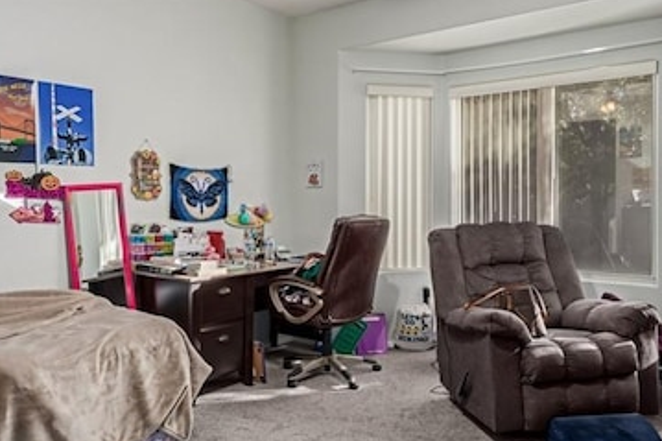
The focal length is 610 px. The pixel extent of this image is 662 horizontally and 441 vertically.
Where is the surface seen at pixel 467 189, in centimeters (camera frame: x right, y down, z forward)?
(113, -26, 492)

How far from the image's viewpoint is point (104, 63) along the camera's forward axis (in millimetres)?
3707

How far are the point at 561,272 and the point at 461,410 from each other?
42.2 inches

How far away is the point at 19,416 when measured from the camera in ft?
7.10

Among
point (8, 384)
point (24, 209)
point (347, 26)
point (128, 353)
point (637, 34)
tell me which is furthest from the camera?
point (347, 26)

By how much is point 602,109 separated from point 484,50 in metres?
1.02

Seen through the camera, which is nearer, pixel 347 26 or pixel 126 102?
pixel 126 102

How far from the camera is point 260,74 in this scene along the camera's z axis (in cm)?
483

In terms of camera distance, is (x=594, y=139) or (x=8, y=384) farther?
(x=594, y=139)

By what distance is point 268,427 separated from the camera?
3.13m

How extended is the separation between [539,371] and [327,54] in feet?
10.2

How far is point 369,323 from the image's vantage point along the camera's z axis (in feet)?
15.1

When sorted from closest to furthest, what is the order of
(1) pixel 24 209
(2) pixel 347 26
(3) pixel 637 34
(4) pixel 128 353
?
(4) pixel 128 353 < (1) pixel 24 209 < (3) pixel 637 34 < (2) pixel 347 26

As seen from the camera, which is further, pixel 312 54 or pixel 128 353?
pixel 312 54

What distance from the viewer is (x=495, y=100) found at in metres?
4.74

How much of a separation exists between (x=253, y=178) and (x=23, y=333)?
2.42 meters

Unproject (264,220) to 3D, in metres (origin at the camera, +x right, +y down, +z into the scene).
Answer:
(-0.48, 0.00, 4.52)

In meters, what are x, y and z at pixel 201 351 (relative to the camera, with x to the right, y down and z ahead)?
(-0.75, 0.77, 3.65)

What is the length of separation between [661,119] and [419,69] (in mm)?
1871

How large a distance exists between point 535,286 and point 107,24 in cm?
302

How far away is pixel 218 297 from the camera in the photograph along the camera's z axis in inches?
147

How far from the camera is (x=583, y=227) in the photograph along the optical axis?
437 cm

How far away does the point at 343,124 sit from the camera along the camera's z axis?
4.84 m
